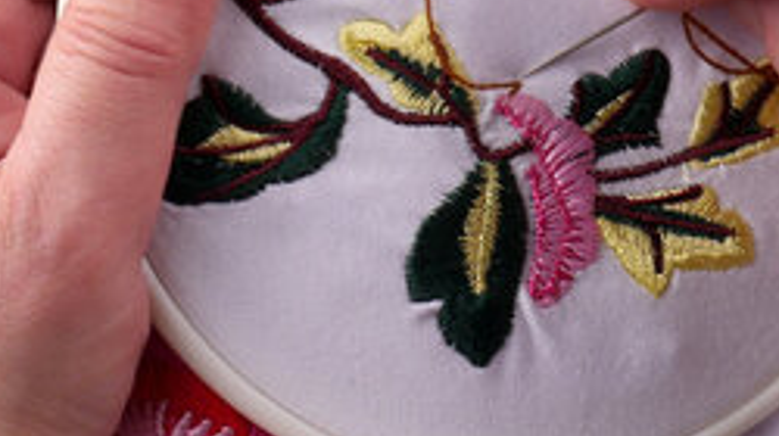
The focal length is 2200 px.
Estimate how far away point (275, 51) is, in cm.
40.1
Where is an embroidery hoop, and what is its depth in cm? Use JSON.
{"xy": [179, 325], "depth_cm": 40.2}
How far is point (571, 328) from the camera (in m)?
0.411
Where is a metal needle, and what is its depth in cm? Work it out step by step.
Location: (584, 42)
Edge pixels: (518, 79), (646, 10)
Size in pixels = sqrt((646 - 518)^2 + (79 - 10)^2) = 145 px
Physical size: about 2.7 cm
Depth = focal length * physical size / size in pixels = 2200 * 2.7 / 145 = 41.0 cm
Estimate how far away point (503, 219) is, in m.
0.407
